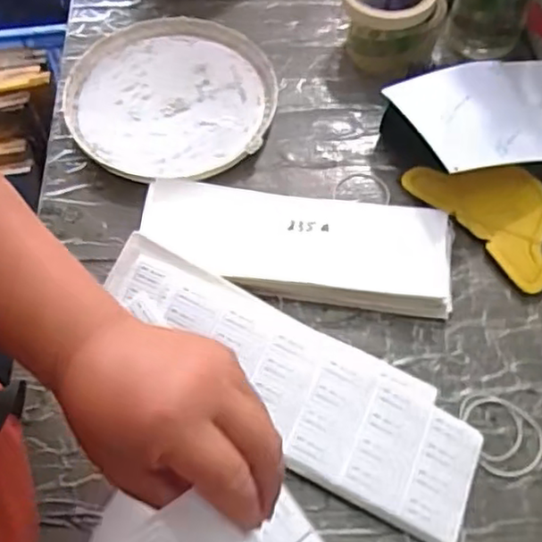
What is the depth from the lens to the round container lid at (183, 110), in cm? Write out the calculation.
Edges: (62, 100), (278, 100)
Actual size across the line of sight ≈ 22.5 cm
Size in the image = 278 − 62 = 216 px
Focal length ≈ 640 px
Depth = focal length × actual size ÷ size in the image = 640 × 22.5 ÷ 216 = 66.7 cm
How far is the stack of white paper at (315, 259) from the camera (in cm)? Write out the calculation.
Edges: (138, 229), (450, 267)
Actual size across the line of sight ≈ 27.4 cm
Size in the image = √((450 − 138)² + (267 − 229)²) = 314 px
Depth = focal length × actual size ÷ size in the image = 640 × 27.4 ÷ 314 = 55.8 cm
